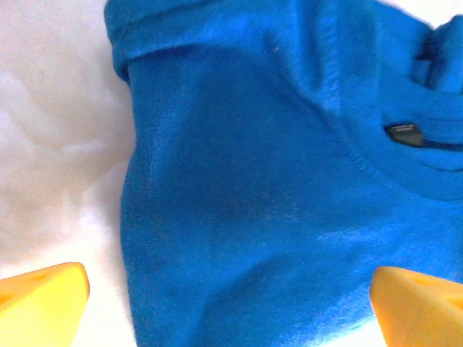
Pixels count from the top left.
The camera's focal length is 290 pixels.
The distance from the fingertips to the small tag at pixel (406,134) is 117 millimetres.
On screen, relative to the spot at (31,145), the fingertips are lower.
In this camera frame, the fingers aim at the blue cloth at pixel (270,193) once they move up.
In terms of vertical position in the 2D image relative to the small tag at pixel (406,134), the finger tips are further down.
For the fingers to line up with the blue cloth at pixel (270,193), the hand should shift 17 millimetres to the right.
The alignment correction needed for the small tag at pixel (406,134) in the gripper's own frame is 90 millimetres to the right and 28 millimetres up.
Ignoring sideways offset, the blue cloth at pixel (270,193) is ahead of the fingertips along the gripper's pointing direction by 32 millimetres.
